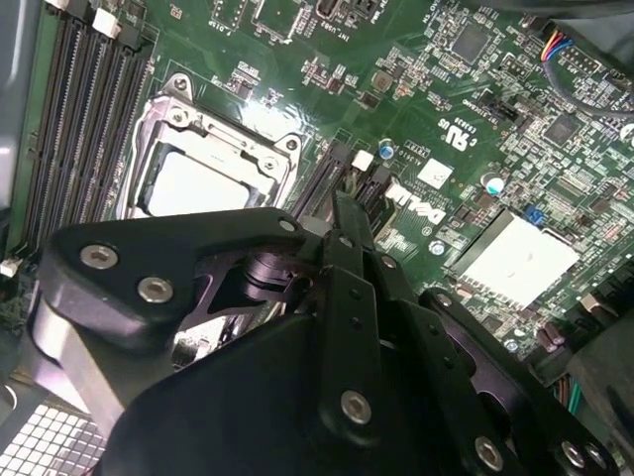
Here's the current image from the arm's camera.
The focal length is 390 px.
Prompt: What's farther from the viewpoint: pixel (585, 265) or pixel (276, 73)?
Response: Pixel (585, 265).

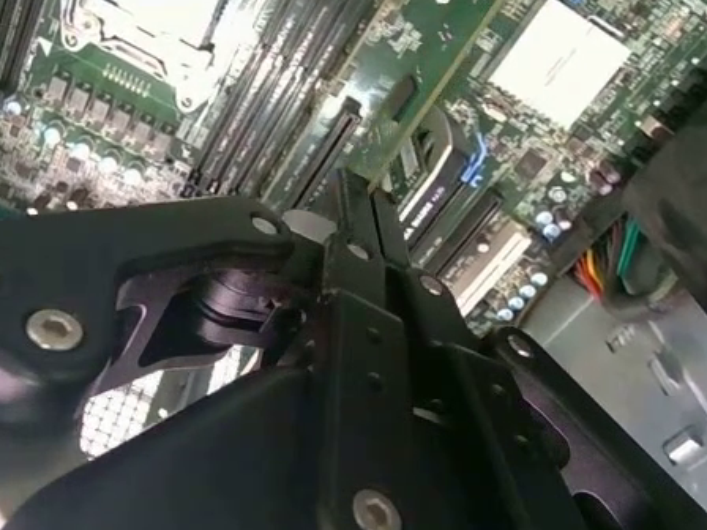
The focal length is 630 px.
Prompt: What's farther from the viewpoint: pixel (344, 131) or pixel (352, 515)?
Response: Pixel (344, 131).

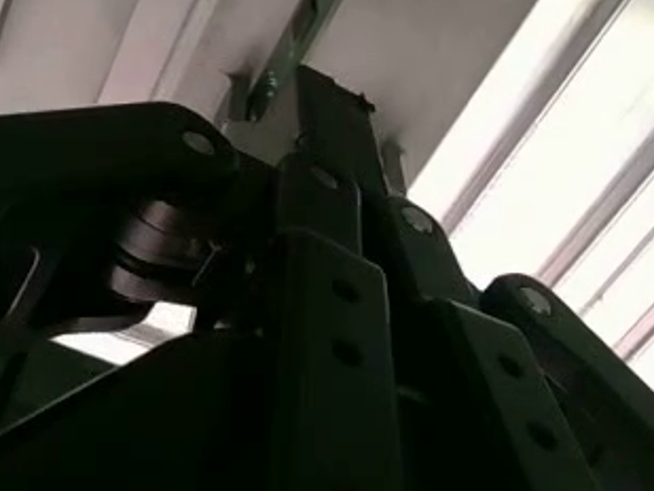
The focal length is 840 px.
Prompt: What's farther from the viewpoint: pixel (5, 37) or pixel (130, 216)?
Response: Pixel (5, 37).

